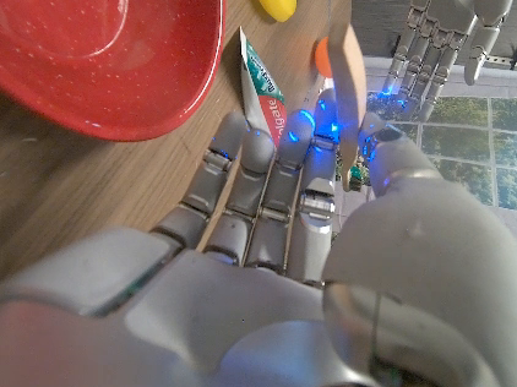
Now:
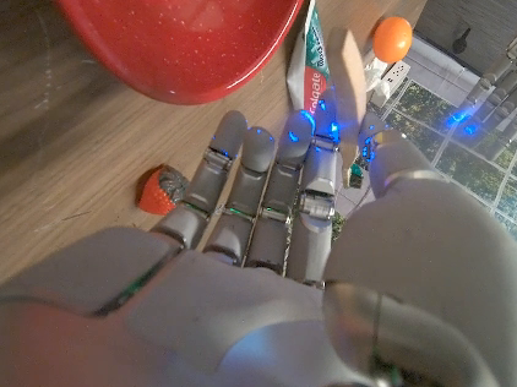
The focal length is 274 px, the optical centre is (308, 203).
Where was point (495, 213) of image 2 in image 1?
[497, 169]
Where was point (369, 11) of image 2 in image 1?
[301, 39]
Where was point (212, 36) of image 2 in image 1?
[150, 80]
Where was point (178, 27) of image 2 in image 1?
[113, 81]
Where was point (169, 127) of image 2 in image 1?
[141, 193]
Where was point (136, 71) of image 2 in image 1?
[67, 110]
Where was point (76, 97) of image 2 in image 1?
[26, 180]
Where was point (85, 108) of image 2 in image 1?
[40, 191]
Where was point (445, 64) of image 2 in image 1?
[389, 64]
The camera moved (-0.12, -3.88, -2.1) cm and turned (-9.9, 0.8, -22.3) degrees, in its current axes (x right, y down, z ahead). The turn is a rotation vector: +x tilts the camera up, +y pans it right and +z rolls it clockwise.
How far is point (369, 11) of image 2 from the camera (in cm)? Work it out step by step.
Same point in image 1: (301, 39)
Lens distortion: small, but non-square pixels can throw off triangulation
Depth by eye ≈ 46.0 cm
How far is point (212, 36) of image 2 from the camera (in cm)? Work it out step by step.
Same point in image 1: (150, 80)
Lens distortion: small, but non-square pixels can throw off triangulation
Depth by eye ≈ 19.2 cm
